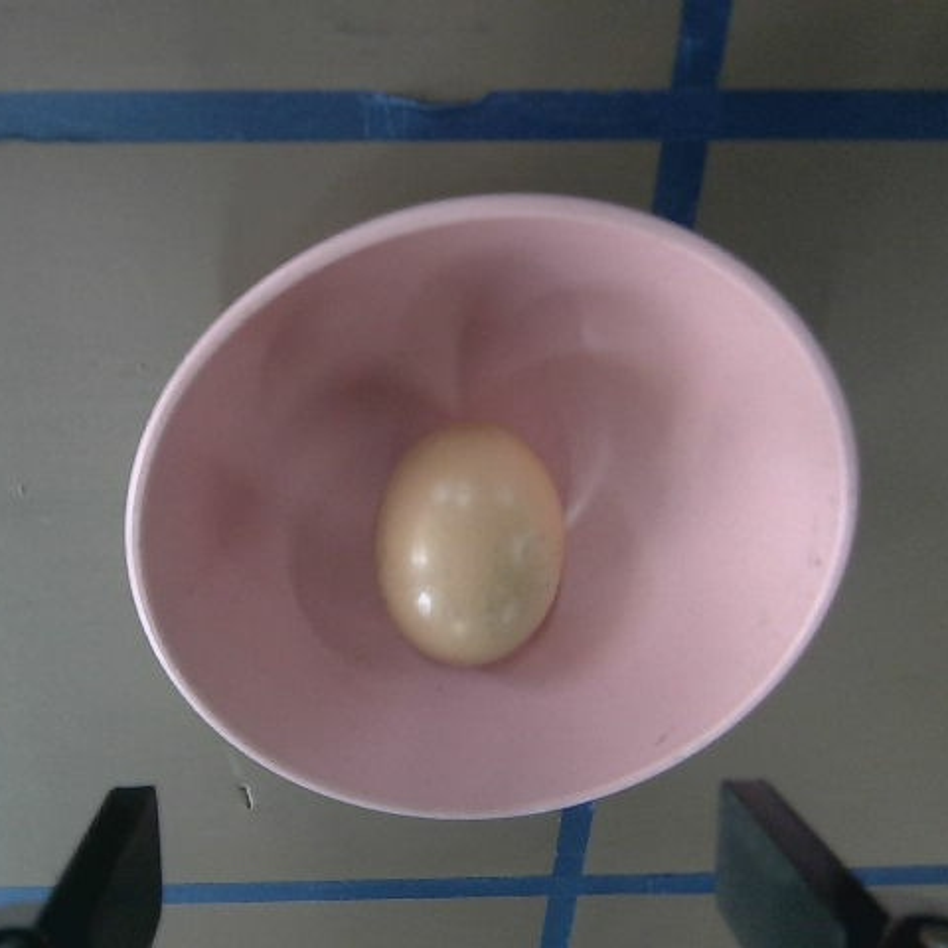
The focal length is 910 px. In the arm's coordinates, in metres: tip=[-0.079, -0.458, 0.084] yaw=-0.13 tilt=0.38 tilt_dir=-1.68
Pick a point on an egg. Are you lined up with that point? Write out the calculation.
Egg: pixel (471, 544)
Going straight down, the gripper lands at: (413, 634)
Error right in the image ~ 0.012 m
Error up in the image ~ 0.024 m
Image right, in the arm's axes = (cos(yaw), sin(yaw)) = (cos(-0.13), sin(-0.13)) = (0.992, -0.130)
Image up, in the arm's axes = (-sin(yaw), cos(yaw)) = (0.130, 0.992)
Move = error right * image right + error up * image up = 0.012 * (0.992, -0.130) + 0.024 * (0.130, 0.992) = (0.015, 0.022) m
New position = tip + move = (-0.079, -0.458) + (0.015, 0.022) = (-0.064, -0.436) m
Length of the move = sqrt(0.015**2 + 0.022**2) = 0.027 m
Lined up (within 0.02 m)? 0.027 >= 0.02, so no
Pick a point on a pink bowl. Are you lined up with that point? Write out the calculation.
Pink bowl: pixel (239, 494)
Going straight down, the gripper lands at: (413, 634)
Error right in the image ~ -0.037 m
Error up in the image ~ 0.030 m
Image right, in the arm's axes = (cos(yaw), sin(yaw)) = (cos(-0.13), sin(-0.13)) = (0.992, -0.130)
Image up, in the arm's axes = (-sin(yaw), cos(yaw)) = (0.130, 0.992)
Move = error right * image right + error up * image up = -0.037 * (0.992, -0.130) + 0.030 * (0.130, 0.992) = (-0.033, 0.035) m
New position = tip + move = (-0.079, -0.458) + (-0.033, 0.035) = (-0.112, -0.423) m
Length of the move = sqrt((-0.033)**2 + 0.035**2) = 0.048 m
Lined up (within 0.02 m)? 0.048 >= 0.02, so no
